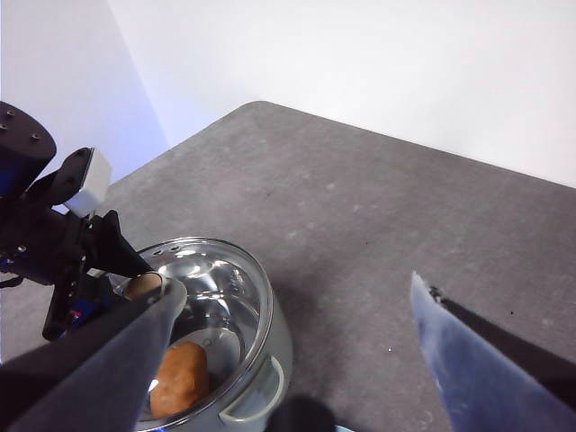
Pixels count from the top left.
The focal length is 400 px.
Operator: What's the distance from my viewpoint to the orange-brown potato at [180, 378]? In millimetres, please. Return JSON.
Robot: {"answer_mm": 420}
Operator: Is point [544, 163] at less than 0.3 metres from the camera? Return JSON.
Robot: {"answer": false}
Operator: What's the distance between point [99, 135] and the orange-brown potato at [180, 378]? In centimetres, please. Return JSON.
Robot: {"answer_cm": 135.5}
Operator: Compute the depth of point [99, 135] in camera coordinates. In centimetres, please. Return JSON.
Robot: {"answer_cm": 153.2}
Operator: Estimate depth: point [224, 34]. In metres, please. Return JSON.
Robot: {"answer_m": 1.053}
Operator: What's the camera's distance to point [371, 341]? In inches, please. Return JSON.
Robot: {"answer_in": 20.7}
